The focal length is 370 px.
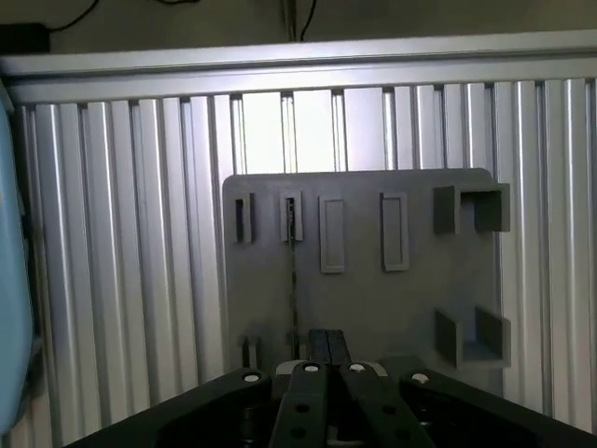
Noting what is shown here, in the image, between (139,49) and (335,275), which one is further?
(139,49)

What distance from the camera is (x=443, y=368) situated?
0.28m

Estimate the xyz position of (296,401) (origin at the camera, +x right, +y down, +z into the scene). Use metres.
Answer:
(0.000, 0.042, 0.088)

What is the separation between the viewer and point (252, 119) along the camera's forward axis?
287 millimetres

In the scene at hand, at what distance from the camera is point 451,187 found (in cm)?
24.6

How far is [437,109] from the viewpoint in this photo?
0.29 m

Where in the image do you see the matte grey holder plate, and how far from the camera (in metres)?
[373, 303], 0.283 metres

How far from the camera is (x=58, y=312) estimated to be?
0.951ft

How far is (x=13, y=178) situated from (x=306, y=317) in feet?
0.76

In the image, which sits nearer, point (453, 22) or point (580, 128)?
point (580, 128)

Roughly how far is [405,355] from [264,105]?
223mm

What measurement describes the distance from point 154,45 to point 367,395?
1298 mm

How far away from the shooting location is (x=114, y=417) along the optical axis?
29.1 cm

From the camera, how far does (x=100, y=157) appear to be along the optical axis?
0.941ft

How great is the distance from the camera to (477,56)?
0.29 metres

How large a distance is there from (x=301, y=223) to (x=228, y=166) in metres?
0.08

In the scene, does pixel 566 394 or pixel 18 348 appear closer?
pixel 18 348

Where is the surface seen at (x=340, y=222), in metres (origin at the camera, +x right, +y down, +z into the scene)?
(0.031, -0.004, 0.274)
